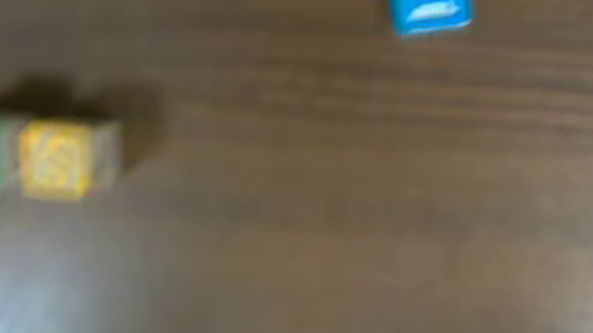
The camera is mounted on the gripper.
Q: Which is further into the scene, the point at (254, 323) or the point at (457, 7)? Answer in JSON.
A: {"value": "point at (254, 323)"}
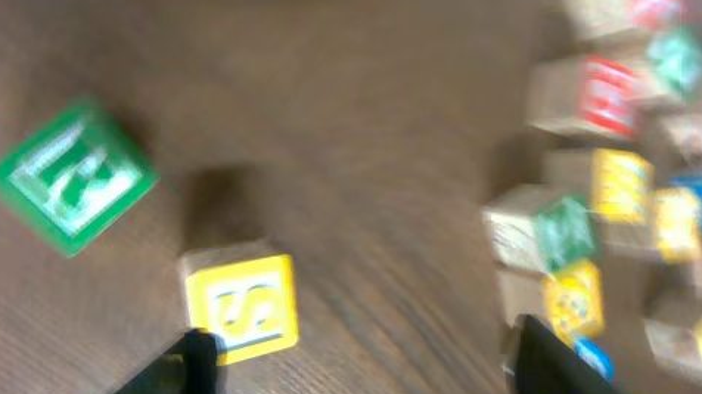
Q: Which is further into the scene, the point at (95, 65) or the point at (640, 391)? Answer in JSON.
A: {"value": "point at (640, 391)"}
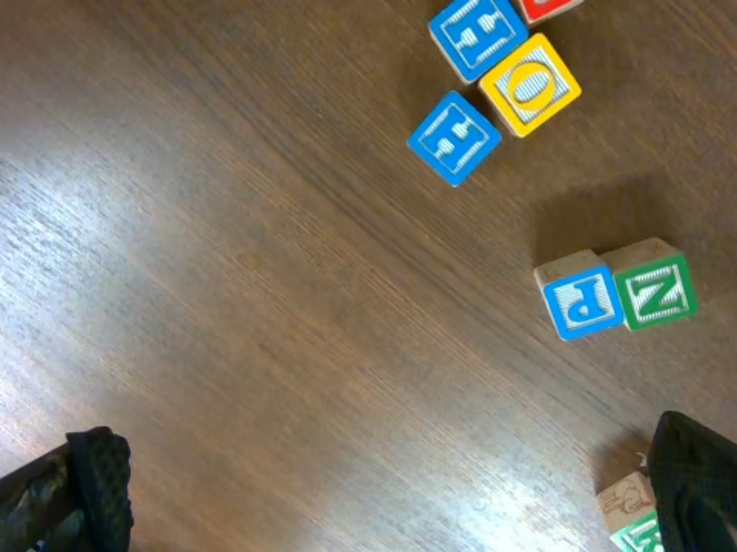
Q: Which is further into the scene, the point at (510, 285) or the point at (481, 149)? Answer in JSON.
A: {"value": "point at (510, 285)"}
